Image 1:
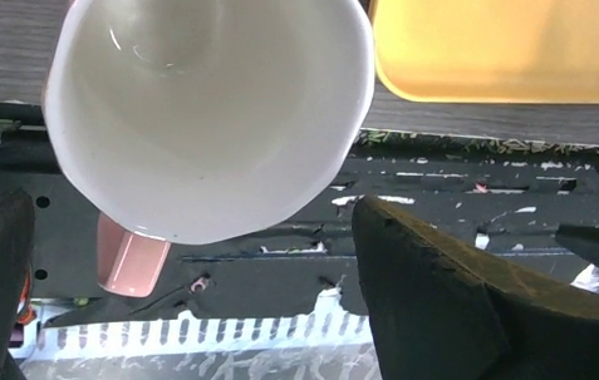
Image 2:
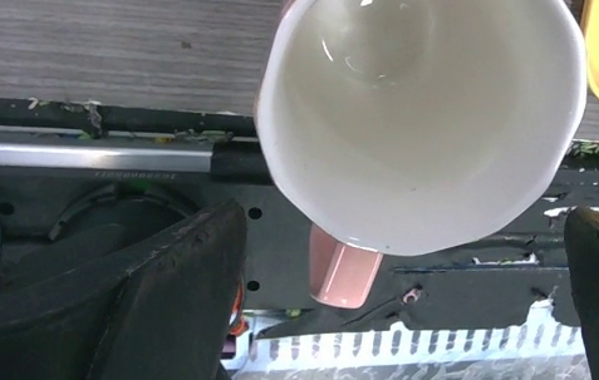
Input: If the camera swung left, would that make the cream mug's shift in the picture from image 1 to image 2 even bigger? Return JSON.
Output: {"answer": "yes"}
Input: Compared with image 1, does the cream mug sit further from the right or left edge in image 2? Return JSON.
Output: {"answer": "left"}
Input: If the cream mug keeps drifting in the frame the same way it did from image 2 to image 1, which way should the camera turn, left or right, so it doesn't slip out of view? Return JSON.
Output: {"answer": "left"}
